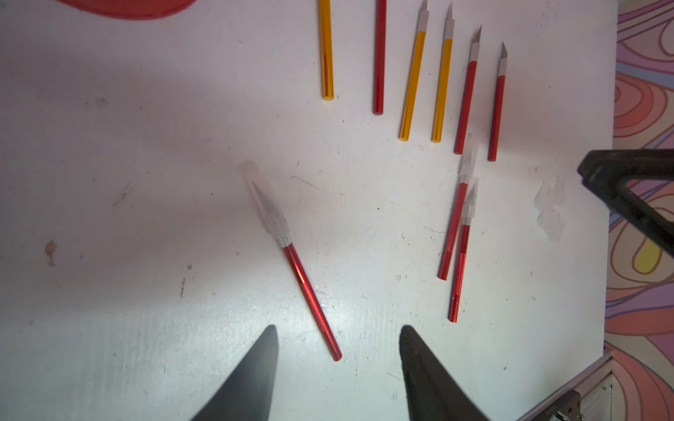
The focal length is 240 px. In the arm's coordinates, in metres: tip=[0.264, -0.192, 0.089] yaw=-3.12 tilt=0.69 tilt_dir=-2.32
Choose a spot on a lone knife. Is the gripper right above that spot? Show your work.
Lone knife: pixel (304, 290)
Spot straight below the gripper: (283, 287)
Gap right in the image ≈ 0.013 m
Gap up in the image ≈ -0.002 m
Image right, in the arm's axes = (cos(yaw), sin(yaw)) = (cos(-3.12), sin(-3.12)) = (-1.000, -0.022)
Image up, in the arm's axes = (-sin(yaw), cos(yaw)) = (0.022, -1.000)
Move = gap right · image right + gap up · image up = 0.013 · (-1.000, -0.022) + (-0.002) · (0.022, -1.000) = (-0.013, 0.002) m
Target = tip + move = (0.264, -0.192) + (-0.013, 0.002) = (0.251, -0.190) m
Length of the move = √((-0.013)² + 0.002²) = 0.013 m
Lined up (within 0.02 m)? 0.013 < 0.02, so yes
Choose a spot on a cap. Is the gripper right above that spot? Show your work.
Cap: pixel (268, 204)
Spot straight below the gripper: (283, 287)
Gap right in the image ≈ -0.010 m
Gap up in the image ≈ 0.052 m
Image right, in the arm's axes = (cos(yaw), sin(yaw)) = (cos(-3.12), sin(-3.12)) = (-1.000, -0.022)
Image up, in the arm's axes = (-sin(yaw), cos(yaw)) = (0.022, -1.000)
Move = gap right · image right + gap up · image up = -0.010 · (-1.000, -0.022) + 0.052 · (0.022, -1.000) = (0.011, -0.052) m
Target = tip + move = (0.264, -0.192) + (0.011, -0.052) = (0.275, -0.244) m
Length of the move = √(0.011² + (-0.052)²) = 0.053 m
Lined up (within 0.02 m)? 0.053 ≥ 0.02, so no
